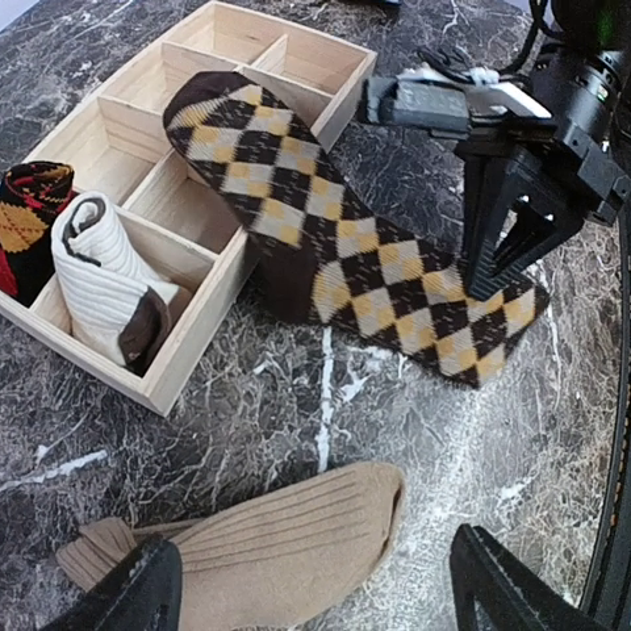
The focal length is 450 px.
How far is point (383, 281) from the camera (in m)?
0.264
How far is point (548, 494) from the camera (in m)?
0.251
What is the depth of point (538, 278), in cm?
31.6
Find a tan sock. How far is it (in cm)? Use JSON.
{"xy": [281, 558], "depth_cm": 20.0}
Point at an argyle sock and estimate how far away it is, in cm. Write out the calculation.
Pixel: (339, 268)
Edges: (277, 316), (360, 201)
Size in pixels = sqrt((360 - 277)^2 + (316 - 201)^2) = 142 px
Actual size: about 8.6 cm
Distance = focal length * actual size / size in pixels = 450 * 8.6 / 142 = 27.3 cm
